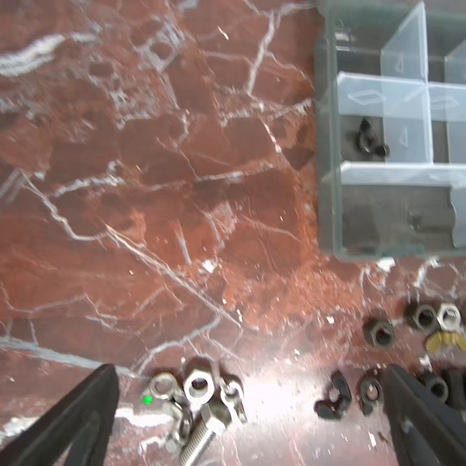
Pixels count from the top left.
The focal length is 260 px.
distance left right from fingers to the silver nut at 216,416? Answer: 1.1 inches to the left
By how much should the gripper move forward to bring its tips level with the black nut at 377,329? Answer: About 4.5 inches
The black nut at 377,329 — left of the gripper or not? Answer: No
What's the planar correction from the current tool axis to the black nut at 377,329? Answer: 4.6 inches to the right, 3.7 inches down
